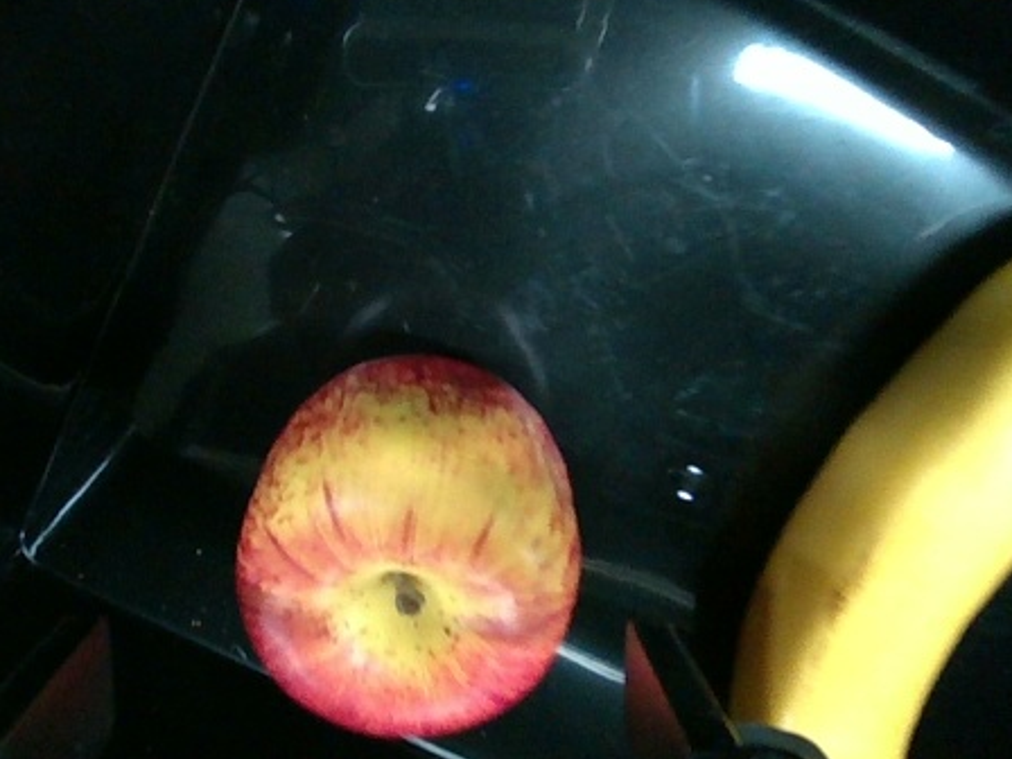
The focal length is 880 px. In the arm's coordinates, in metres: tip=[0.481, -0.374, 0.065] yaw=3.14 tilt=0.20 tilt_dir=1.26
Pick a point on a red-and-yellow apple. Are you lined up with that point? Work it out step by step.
Red-and-yellow apple: pixel (409, 541)
Where the gripper would land: (369, 662)
Gap right in the image ≈ 0.009 m
Gap up in the image ≈ 0.028 m
Image right, in the arm's axes = (cos(yaw), sin(yaw)) = (cos(3.14), sin(3.14)) = (-1.000, 0.002)
Image up, in the arm's axes = (-sin(yaw), cos(yaw)) = (-0.002, -1.000)
Move = gap right × image right + gap up × image up = 0.009 × (-1.000, 0.002) + 0.028 × (-0.002, -1.000) = (-0.009, -0.028) m
New position = tip + move = (0.481, -0.374) + (-0.009, -0.028) = (0.472, -0.402) m
Distance to move = √((-0.009)² + (-0.028)²) = 0.029 m
Lined up (within 0.02 m)? 0.029 ≥ 0.02, so no
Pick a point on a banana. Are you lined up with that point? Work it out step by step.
Banana: pixel (947, 563)
Where the gripper would land: (369, 662)
Gap right in the image ≈ 0.119 m
Gap up in the image ≈ 0.007 m
Image right, in the arm's axes = (cos(yaw), sin(yaw)) = (cos(3.14), sin(3.14)) = (-1.000, 0.002)
Image up, in the arm's axes = (-sin(yaw), cos(yaw)) = (-0.002, -1.000)
Move = gap right × image right + gap up × image up = 0.119 × (-1.000, 0.002) + 0.007 × (-0.002, -1.000) = (-0.119, -0.007) m
New position = tip + move = (0.481, -0.374) + (-0.119, -0.007) = (0.362, -0.381) m
Distance to move = √((-0.119)² + (-0.007)²) = 0.119 m
Lined up (within 0.02 m)? 0.119 ≥ 0.02, so no
